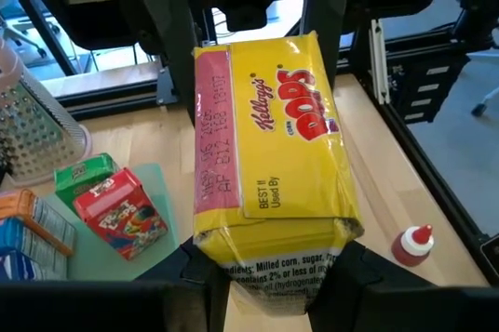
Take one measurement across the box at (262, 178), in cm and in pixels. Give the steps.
Actual size ≈ 3.8 cm
Opposite edges: (195, 188), (349, 167)
Size in the image = √((349 - 195)² + (188 - 167)²) = 155 px
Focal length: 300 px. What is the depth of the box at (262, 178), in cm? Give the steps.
Depth = focal length · actual size / size in the image = 300 · 3.8 / 155 = 7.4 cm
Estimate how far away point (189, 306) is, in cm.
4.5
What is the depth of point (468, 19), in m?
0.60
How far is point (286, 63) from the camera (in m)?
0.09
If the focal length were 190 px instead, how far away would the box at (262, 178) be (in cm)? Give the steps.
Depth = focal length · actual size / size in the image = 190 · 3.8 / 155 = 4.7 cm
